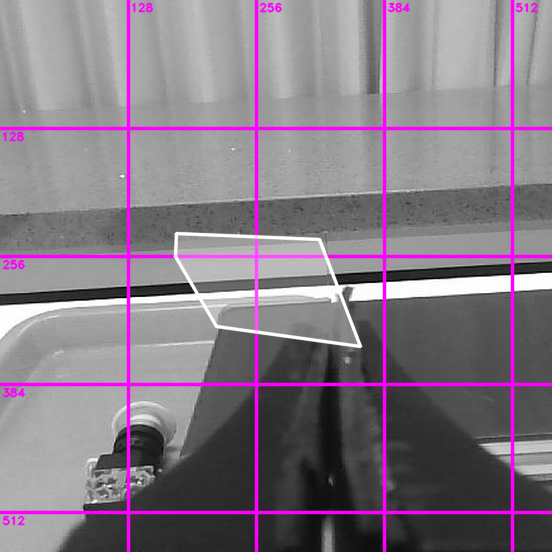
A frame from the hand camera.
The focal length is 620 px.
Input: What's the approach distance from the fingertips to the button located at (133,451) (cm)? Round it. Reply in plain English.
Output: Counting only the direction the gripper points, the button located at (133,451) is ahead of the jaw tips by 20 centimetres.
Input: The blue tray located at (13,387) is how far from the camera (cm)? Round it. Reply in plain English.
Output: The estimated depth of the blue tray located at (13,387) from the camera is 47 centimetres.
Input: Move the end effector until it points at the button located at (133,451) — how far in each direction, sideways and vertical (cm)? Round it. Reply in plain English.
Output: Before approaching the button located at (133,451), the arm must first move 11 centimetres to the left and 18 centimetres down.
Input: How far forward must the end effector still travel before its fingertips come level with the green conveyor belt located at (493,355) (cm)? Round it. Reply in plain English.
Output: The gripper's remaining advance to be level with the green conveyor belt located at (493,355) is 22 centimetres.
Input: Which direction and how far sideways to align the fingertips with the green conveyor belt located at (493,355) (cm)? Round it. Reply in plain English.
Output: The side offset from the fingertips to the green conveyor belt located at (493,355) works out to 10 centimetres to the right.
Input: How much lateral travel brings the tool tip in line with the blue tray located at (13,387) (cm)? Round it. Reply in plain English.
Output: The lateral move that lines the hand up with the blue tray located at (13,387) is 23 centimetres to the left.
